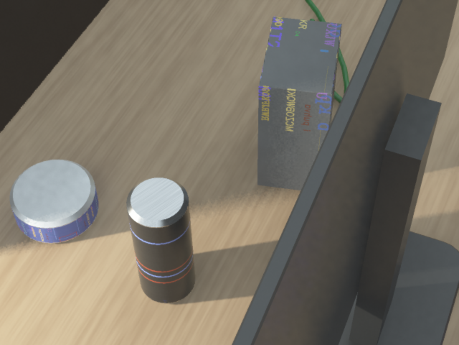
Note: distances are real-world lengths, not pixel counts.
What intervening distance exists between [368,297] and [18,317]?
33.1cm

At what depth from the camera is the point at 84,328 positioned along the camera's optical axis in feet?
2.735

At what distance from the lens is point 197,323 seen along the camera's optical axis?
2.741 feet

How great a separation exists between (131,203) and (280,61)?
0.200 meters

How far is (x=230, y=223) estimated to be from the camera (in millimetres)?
905

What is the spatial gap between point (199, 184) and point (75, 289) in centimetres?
17.1

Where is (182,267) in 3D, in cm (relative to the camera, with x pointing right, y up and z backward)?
(-4.2, -8.5, -80.6)

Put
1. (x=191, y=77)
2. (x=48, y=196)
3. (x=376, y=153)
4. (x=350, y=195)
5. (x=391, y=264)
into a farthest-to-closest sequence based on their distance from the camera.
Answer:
(x=191, y=77) > (x=48, y=196) > (x=391, y=264) > (x=376, y=153) > (x=350, y=195)

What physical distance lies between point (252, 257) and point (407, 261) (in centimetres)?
14.9

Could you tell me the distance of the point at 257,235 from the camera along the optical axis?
895mm

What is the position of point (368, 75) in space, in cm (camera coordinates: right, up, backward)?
(6.7, 4.7, -43.3)

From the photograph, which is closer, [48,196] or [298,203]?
[298,203]

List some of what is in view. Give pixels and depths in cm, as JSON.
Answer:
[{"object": "can", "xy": [162, 238], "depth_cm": 75.9}]

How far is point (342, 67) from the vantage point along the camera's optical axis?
1.029 metres

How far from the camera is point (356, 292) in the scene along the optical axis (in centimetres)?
75.4

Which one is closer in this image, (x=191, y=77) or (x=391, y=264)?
(x=391, y=264)

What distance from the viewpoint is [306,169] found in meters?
0.899

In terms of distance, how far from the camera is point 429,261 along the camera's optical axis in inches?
33.91
